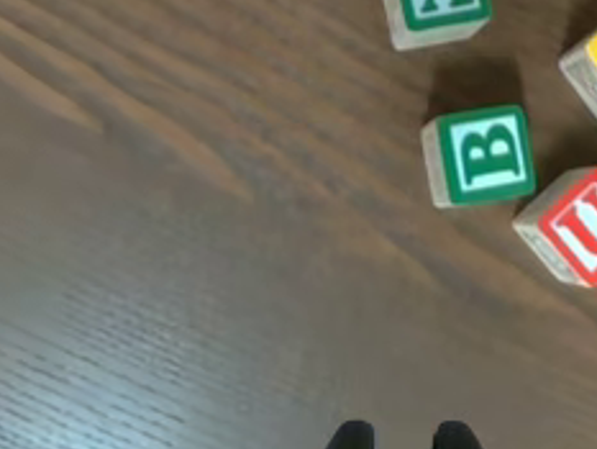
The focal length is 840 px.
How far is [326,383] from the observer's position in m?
0.302

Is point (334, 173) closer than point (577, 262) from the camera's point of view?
No

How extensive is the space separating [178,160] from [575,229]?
0.140 metres

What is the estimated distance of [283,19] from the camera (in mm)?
301

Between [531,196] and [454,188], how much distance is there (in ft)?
0.150

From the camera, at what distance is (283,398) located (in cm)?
30.2

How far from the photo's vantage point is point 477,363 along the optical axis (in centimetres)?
30.3

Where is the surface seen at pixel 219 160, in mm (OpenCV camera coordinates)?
(-27, -23, 301)

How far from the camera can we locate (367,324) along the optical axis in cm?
30.2

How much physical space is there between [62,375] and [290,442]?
0.082 m

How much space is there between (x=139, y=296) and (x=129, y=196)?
3.5cm

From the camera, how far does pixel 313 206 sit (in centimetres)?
30.2

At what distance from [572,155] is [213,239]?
0.136m

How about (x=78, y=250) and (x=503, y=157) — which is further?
(x=78, y=250)

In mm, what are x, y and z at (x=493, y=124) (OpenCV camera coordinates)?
(65, -33, 272)

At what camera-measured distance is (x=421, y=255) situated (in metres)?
0.302

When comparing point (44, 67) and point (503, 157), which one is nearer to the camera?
point (503, 157)

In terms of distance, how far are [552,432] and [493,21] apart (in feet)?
0.505

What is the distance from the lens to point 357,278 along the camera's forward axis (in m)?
0.302

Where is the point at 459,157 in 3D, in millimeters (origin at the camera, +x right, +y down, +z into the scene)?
(54, -22, 272)

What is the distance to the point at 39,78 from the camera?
30.0 centimetres
